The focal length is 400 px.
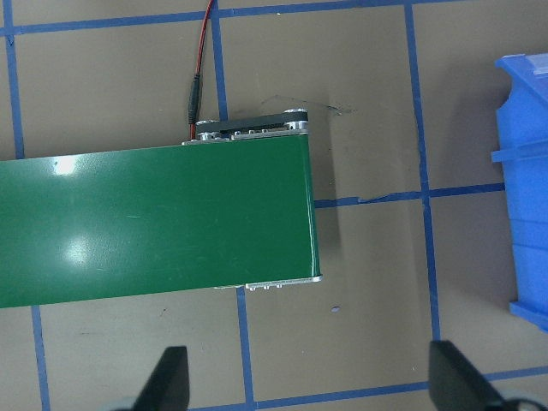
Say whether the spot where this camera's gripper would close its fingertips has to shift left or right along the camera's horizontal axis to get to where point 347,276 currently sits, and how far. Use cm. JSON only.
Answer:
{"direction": "right", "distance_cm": 7.2}

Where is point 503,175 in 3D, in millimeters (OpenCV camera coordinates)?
(278, -34, 491)

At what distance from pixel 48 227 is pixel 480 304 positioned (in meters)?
0.51

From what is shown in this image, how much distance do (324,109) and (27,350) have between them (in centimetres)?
45.8

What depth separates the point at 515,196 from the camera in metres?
0.47

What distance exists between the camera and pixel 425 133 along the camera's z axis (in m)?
0.48

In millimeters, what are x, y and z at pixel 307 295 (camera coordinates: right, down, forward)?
(35, 113, 482)

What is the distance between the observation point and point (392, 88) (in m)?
0.48

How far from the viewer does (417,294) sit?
0.49m

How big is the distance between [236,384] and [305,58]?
402mm

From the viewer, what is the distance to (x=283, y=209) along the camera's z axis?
411 mm

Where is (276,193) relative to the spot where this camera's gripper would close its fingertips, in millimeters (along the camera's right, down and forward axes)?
(-13, -70, 251)

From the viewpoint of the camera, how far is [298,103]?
18.76 inches

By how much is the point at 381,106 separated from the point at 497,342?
0.33m

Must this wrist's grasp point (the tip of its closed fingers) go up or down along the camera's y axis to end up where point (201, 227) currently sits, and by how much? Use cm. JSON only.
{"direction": "up", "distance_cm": 3.5}

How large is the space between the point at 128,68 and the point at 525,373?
0.62m

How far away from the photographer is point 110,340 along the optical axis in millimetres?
472

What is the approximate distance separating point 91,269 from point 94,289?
0.069ft

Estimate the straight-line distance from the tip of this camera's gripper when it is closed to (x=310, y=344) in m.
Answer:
0.34

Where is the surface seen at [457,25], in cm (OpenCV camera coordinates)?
(21.9, -21.8, 48.4)

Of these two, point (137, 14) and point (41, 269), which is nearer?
point (41, 269)

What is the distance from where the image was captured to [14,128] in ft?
1.51

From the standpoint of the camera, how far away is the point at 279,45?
47.4 centimetres

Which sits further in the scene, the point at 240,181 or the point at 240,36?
the point at 240,36

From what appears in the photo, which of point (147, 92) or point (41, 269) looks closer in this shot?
point (41, 269)
